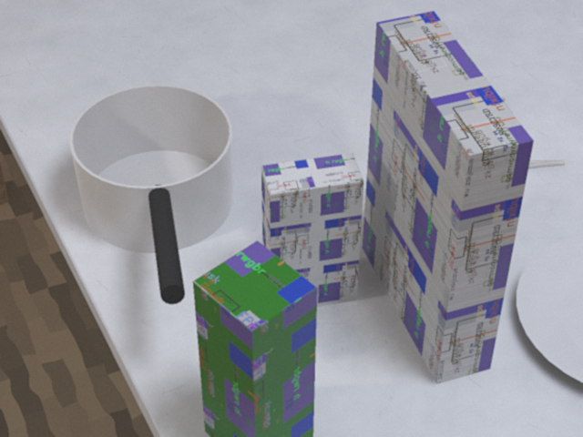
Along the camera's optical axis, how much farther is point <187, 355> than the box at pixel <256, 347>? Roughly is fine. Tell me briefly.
Approximately 226 mm.
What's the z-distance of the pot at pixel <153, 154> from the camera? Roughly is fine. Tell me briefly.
1345 mm or so.
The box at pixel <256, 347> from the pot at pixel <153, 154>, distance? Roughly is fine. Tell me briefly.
My estimate is 487 mm.
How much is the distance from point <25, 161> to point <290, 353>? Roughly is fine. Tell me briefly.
approx 523 mm
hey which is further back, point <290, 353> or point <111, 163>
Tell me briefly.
That would be point <111, 163>.
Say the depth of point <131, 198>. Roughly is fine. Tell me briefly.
1179 mm from the camera.
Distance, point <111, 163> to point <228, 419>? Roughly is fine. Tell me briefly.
Best guess: 423 mm.
